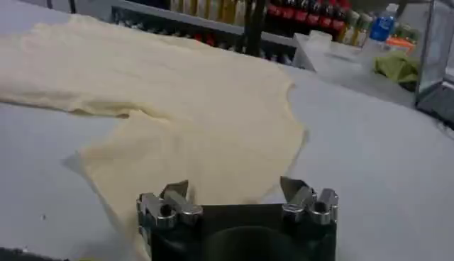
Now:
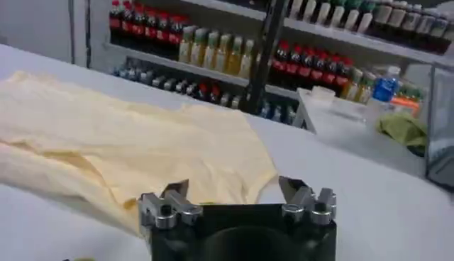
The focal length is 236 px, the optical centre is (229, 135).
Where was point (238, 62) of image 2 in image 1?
[233, 9]
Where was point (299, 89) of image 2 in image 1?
[296, 34]
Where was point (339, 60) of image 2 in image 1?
[336, 3]
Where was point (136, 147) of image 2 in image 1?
[160, 86]
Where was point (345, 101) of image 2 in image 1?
[342, 45]
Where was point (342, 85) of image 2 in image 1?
[338, 29]
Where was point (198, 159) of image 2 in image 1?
[216, 94]
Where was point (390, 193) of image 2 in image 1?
[384, 119]
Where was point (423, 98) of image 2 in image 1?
[416, 39]
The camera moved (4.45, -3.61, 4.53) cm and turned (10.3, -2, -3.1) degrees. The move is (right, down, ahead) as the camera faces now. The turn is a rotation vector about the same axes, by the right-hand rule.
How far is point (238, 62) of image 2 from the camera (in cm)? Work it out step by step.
In image 1: (233, 9)
Lens distortion: small
Corrected for the turn = (233, 9) rotated by (-10.3, 2, 3.1) degrees = (246, 60)
Disparity in x = 246 − 238 = 8 px, too small to triangulate
Depth by eye ≈ 133.5 cm
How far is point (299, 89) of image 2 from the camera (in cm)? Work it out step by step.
In image 1: (296, 34)
Lens distortion: small
Corrected for the turn = (296, 34) rotated by (-10.3, 2, 3.1) degrees = (305, 84)
Disparity in x = 305 − 299 = 6 px, too small to triangulate
Depth by eye ≈ 112.8 cm
